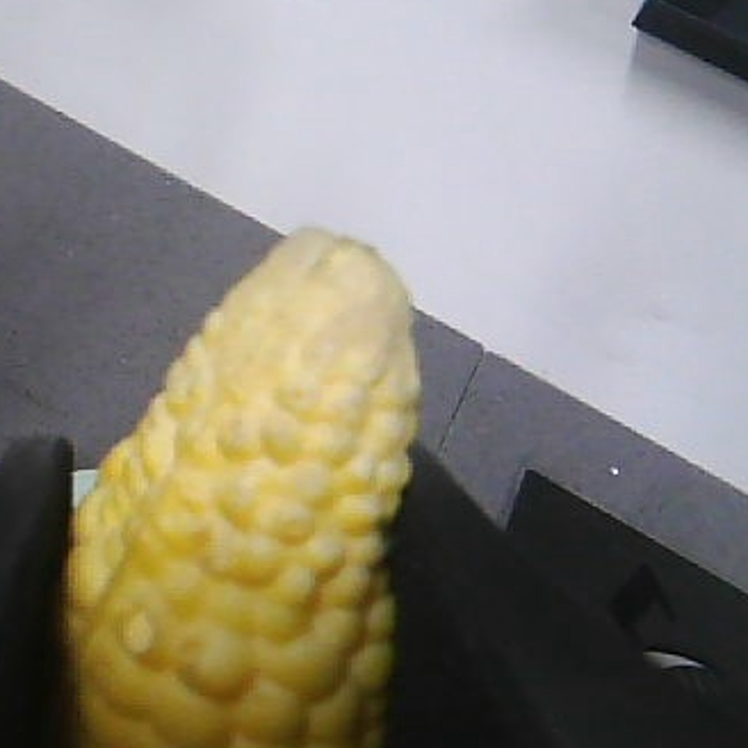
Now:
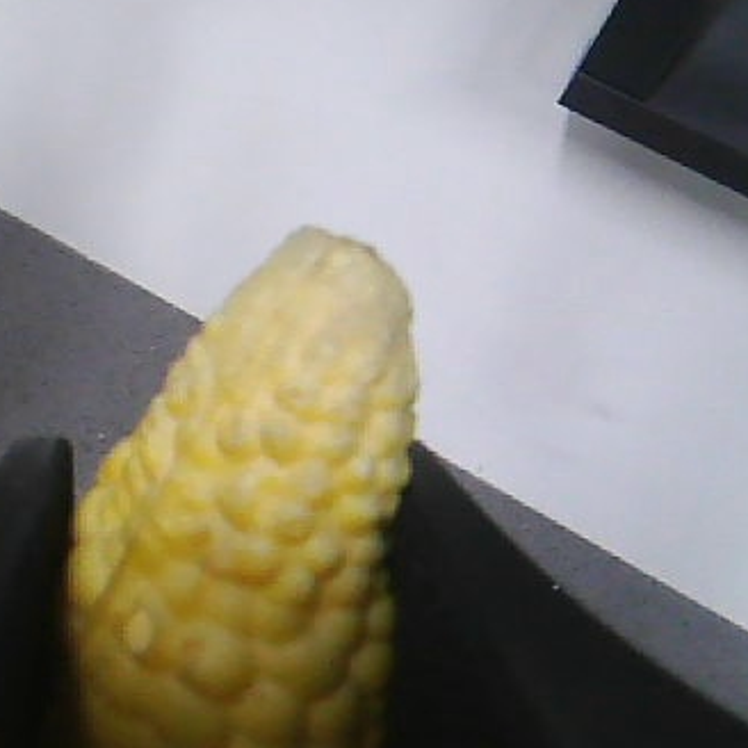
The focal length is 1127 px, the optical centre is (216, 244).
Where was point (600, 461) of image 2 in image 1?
[653, 360]
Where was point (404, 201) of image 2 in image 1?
[484, 125]
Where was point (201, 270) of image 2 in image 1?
[295, 193]
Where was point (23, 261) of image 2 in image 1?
[135, 185]
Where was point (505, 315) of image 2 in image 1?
[571, 228]
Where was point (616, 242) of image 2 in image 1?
[674, 158]
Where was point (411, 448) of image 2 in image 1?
on the gripper
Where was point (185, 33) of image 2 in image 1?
out of view
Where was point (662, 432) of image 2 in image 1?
[710, 331]
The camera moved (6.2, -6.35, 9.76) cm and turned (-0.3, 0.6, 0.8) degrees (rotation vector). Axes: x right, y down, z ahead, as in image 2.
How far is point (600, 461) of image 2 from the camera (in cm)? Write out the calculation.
In image 1: (653, 360)
Lens distortion: small
Without the rotation = (653, 360) rotated by (0.3, -0.6, -0.8) degrees = (641, 348)
Parallax in y = 348 − 461 = -113 px
Pixels from centre = 348 − 244 = 104 px
Depth = (focal length × move down − pixels from centre × move ahead) / parallax = (1127 × (-6.35) − 104 × 9.76) / (-113) = (-7156.45 − 1015.04) / (-113) = -8171.49 / (-113) = 72.3 cm
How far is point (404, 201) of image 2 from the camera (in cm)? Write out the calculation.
In image 1: (484, 125)
Lens distortion: small
Without the rotation = (484, 125) rotated by (0.3, -0.6, -0.8) degrees = (470, 116)
Parallax in y = 116 − 201 = -85 px
Pixels from centre = 116 − 244 = -128 px
Depth = (focal length × move down − pixels from centre × move ahead) / parallax = (1127 × (-6.35) − (-128) × 9.76) / (-85) = (-7156.45 − (-1249.28)) / (-85) = -5907.17 / (-85) = 69.5 cm
